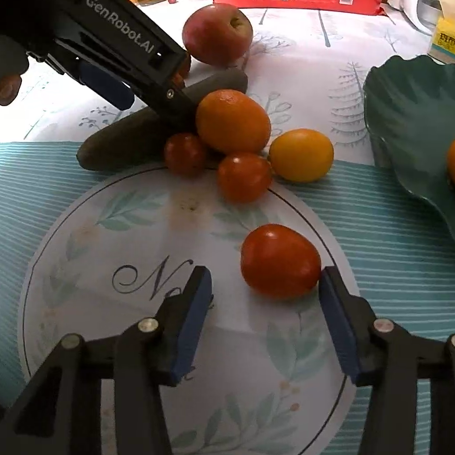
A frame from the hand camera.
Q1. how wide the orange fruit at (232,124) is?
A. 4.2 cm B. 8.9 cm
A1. A

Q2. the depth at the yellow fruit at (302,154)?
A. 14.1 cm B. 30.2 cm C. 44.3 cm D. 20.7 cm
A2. A

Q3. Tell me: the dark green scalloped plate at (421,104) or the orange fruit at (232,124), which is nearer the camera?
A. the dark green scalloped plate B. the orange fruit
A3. B

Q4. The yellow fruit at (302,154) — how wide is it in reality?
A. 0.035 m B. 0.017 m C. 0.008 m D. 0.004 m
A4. A

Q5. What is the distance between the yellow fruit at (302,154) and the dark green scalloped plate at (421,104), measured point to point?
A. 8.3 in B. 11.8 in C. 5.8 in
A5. C

